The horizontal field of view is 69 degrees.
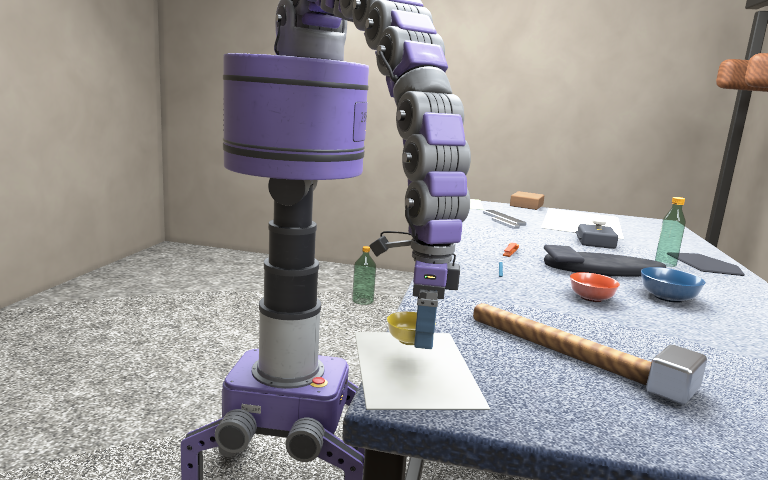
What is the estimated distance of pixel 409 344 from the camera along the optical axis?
2.990 feet

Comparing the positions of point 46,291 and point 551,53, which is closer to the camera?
point 46,291

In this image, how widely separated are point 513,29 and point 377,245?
2.821 m

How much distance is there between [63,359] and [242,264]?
4.832ft

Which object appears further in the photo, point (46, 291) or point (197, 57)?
point (197, 57)

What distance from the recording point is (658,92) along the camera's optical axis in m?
3.233

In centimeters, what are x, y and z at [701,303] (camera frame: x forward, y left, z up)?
(133.8, -75.7, -15.1)

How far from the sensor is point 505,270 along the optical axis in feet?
4.886

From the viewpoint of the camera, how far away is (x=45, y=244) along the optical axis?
9.827ft

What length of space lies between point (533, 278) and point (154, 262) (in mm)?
2863

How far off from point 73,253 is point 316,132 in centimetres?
258.3

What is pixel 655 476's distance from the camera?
701 mm

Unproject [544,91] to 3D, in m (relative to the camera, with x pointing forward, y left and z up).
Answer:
(3.354, -0.959, 0.887)

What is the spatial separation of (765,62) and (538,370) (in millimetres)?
1996

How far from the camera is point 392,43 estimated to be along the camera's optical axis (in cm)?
88.6

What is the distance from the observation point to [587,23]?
10.572ft

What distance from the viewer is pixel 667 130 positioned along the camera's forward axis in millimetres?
3270

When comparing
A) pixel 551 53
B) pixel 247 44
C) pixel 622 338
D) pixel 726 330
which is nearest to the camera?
pixel 622 338

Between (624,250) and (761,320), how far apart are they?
1.852 feet

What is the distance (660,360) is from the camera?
2.833 ft

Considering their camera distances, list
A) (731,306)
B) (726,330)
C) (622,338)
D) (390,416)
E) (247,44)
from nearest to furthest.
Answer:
1. (390,416)
2. (622,338)
3. (726,330)
4. (731,306)
5. (247,44)

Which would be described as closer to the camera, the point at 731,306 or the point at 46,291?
the point at 731,306

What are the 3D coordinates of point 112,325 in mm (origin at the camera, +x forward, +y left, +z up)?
(2664, 1288, -406)
